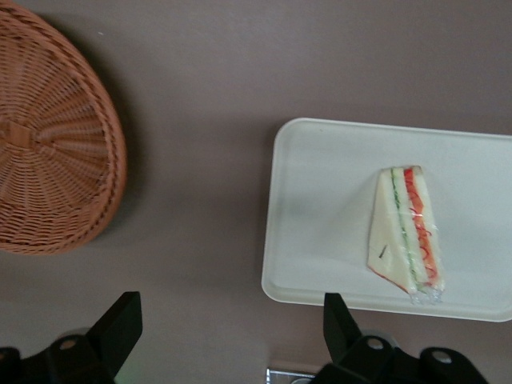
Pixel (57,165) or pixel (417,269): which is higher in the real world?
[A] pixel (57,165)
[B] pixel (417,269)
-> B
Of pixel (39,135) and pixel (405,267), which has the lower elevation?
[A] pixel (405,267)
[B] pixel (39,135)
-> B
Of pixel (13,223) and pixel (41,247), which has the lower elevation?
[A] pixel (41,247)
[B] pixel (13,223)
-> B
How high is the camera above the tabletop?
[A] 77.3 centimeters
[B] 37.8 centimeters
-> B
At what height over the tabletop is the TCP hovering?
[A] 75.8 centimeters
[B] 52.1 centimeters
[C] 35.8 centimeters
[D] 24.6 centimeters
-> D
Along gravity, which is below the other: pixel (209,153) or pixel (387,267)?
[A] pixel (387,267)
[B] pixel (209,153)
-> B
